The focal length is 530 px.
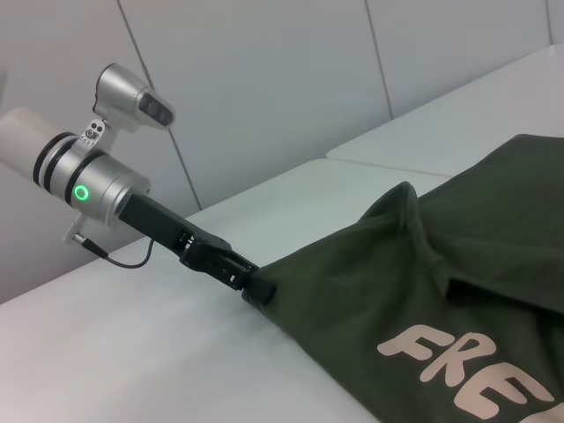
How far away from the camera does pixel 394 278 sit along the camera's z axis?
1.506ft

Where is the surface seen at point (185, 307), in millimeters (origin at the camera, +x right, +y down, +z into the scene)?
(-104, 96, 542)

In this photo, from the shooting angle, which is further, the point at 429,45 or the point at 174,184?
the point at 429,45

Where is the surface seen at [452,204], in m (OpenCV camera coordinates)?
(0.175, -0.009, 0.569)

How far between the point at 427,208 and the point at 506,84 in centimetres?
51.6

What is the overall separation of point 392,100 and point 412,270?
2.019ft

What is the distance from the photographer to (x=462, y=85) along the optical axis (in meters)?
1.077

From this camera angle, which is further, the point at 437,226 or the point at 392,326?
the point at 437,226

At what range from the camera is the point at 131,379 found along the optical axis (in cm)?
44.9

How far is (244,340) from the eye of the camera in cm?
45.0

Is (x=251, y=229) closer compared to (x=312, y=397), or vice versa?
(x=312, y=397)

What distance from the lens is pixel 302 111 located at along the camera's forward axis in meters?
0.938

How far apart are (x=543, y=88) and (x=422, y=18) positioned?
262 millimetres

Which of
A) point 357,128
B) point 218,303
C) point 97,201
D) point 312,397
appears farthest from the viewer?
point 357,128

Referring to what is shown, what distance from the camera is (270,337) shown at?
1.445 feet

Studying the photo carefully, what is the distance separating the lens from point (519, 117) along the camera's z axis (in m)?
0.771

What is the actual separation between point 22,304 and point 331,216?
410 millimetres

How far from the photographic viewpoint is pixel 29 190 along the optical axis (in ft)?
2.539

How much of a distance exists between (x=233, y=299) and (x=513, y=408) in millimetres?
292

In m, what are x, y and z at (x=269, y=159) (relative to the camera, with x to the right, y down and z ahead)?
(-0.032, -0.093, 0.929)

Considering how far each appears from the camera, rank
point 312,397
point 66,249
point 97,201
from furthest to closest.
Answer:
1. point 66,249
2. point 97,201
3. point 312,397

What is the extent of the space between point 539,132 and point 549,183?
6.86 inches

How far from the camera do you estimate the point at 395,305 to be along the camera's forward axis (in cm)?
42.2
